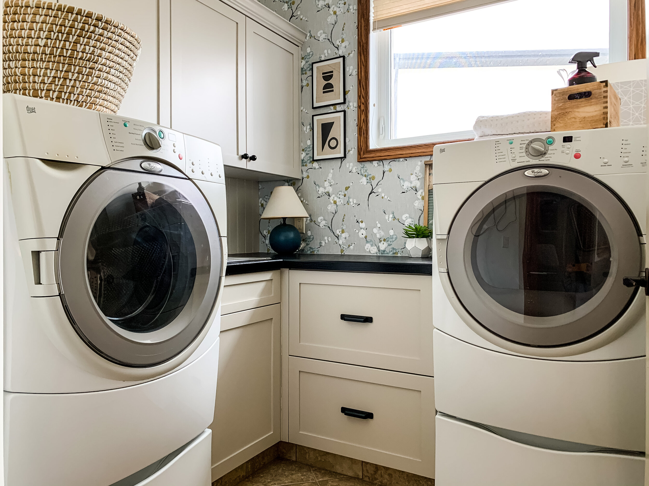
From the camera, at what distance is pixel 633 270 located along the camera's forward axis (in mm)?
1100

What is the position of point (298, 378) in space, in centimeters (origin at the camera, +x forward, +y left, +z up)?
(188, 11, -59)

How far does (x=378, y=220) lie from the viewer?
2336mm

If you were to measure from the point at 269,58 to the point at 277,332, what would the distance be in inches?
56.5

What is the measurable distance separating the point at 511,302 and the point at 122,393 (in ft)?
3.45

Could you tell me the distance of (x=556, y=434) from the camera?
3.91ft

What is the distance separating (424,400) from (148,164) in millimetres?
1253

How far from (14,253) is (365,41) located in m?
2.05

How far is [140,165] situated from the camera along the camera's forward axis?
1.06 metres

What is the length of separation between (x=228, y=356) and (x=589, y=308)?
1205 mm

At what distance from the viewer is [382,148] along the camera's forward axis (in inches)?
91.4

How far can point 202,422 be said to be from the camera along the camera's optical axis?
127 cm

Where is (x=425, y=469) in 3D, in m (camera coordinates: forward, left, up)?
(1.63, -0.38, -0.86)

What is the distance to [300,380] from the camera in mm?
1883

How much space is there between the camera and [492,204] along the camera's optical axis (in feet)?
4.11

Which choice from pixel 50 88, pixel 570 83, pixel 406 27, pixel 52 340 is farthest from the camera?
pixel 406 27

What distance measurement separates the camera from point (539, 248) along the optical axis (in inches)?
47.6

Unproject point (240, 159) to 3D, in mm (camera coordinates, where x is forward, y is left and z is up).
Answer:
(2102, 409, 405)

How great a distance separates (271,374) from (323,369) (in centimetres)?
23

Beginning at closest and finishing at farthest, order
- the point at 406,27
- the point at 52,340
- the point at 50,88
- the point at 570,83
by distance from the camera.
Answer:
1. the point at 52,340
2. the point at 50,88
3. the point at 570,83
4. the point at 406,27

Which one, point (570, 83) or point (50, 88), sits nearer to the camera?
point (50, 88)

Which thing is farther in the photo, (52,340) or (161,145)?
(161,145)

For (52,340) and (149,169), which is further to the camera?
(149,169)
